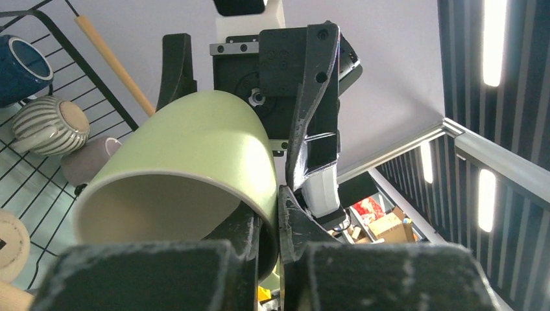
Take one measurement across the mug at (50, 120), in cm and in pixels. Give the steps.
Physical span ≈ 9.9 cm
Edge pixels: (49, 155), (52, 96)
Span in the image = √((52 - 49)² + (155 - 96)²) = 59 px
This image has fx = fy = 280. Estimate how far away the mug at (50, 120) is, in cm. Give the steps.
Depth = focal length × physical span / span in the image = 280 × 9.9 / 59 = 47.0 cm
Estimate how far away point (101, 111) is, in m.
0.553
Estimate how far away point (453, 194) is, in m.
3.347
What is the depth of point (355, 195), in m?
1.017
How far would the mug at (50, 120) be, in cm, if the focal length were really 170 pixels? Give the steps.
Depth = focal length × physical span / span in the image = 170 × 9.9 / 59 = 28.5 cm
